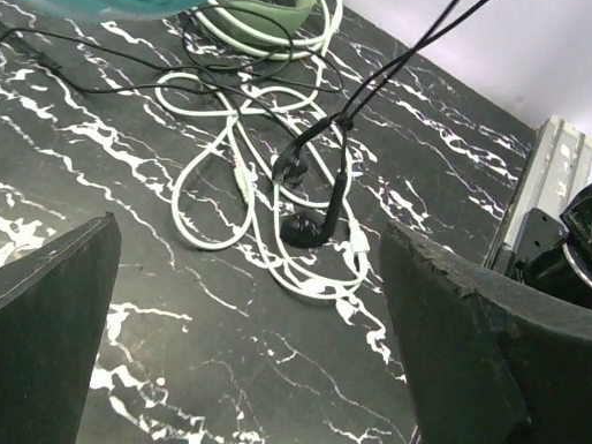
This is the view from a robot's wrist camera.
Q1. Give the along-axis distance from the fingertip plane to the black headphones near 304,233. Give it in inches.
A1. 5.2 inches

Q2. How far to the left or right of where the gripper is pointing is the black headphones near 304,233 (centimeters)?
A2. right 4.2 centimeters

